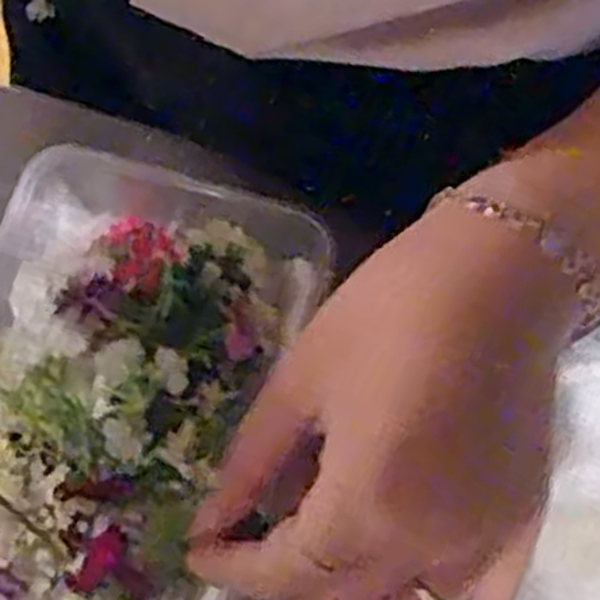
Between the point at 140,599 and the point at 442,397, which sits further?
the point at 140,599

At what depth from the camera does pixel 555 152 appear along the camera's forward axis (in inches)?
10.91

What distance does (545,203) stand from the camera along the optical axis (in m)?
0.273

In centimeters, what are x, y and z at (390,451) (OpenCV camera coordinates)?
(2.3, 3.9, 26.1)

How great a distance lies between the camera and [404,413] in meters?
0.265

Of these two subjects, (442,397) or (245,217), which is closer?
(442,397)

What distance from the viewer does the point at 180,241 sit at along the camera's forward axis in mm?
387

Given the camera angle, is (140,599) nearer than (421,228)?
No

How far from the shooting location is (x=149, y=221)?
39.8 cm

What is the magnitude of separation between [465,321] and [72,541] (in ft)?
0.585

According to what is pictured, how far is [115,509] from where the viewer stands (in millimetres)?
371

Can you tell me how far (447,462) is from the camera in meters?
0.266

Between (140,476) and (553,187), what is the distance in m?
0.188

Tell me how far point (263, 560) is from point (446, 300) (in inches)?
3.42

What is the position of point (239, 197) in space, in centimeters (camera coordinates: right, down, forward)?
(-2.4, -4.1, 38.9)

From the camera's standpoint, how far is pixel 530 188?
0.275 meters

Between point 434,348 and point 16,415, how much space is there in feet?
0.578

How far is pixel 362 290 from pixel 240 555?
83 millimetres

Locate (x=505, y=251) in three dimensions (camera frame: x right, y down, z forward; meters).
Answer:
(0.056, -0.014, 0.272)

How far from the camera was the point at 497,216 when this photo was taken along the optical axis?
0.901ft

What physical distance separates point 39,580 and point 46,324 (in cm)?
8.9
